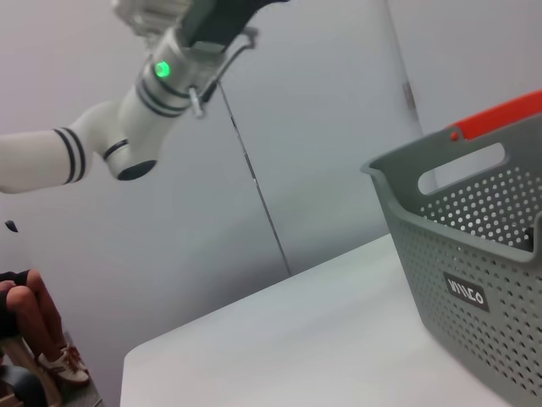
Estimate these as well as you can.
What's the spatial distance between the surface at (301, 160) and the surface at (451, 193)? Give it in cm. 35.2
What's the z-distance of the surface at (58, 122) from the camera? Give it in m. 0.833
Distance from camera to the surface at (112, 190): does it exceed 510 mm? Yes.
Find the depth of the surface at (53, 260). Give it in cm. 89.0
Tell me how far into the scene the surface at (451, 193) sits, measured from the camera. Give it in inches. 23.6
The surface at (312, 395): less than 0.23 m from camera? No.
